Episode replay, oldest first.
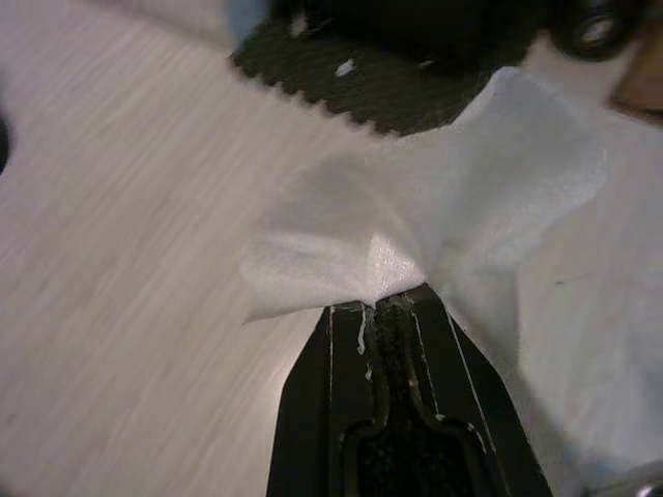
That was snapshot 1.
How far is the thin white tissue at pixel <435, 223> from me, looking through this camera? The camera is 10.3 centimeters from the thin white tissue at pixel <435, 223>.
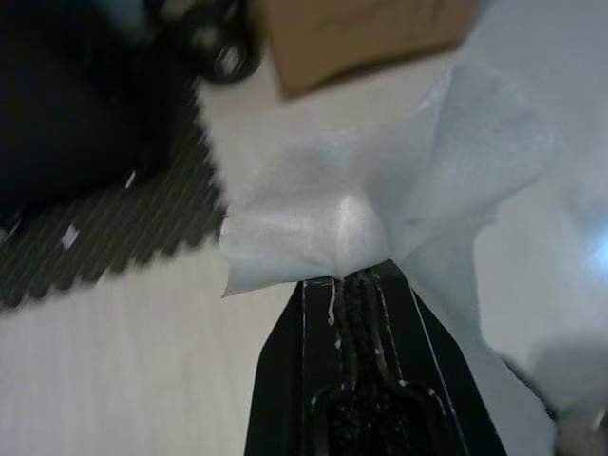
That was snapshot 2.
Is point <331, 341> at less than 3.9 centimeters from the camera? No
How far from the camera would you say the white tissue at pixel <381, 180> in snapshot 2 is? Close to 9.3 centimeters.
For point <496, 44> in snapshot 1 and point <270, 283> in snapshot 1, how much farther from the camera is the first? Point <496, 44> in snapshot 1 is 71.6 centimeters farther back.
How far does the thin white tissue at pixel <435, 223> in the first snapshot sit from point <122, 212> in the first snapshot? My estimate is 87.8 centimeters.
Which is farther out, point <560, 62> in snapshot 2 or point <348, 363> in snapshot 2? Point <560, 62> in snapshot 2 is further.
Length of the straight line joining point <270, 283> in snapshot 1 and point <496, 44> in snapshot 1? It's about 89.0 centimeters.
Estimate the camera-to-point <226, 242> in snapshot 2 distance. About 9.8 centimeters from the camera.
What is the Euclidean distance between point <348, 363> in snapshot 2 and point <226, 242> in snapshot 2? Straight line: 4.7 centimeters.
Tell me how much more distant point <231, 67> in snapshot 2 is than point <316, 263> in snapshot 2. Point <231, 67> in snapshot 2 sits 83.4 centimeters further back.
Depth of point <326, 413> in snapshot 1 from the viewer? Estimated at 6.3 centimeters.
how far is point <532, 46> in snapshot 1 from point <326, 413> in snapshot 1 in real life ~107.7 centimeters
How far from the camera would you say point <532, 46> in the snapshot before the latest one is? Close to 92.3 centimeters.
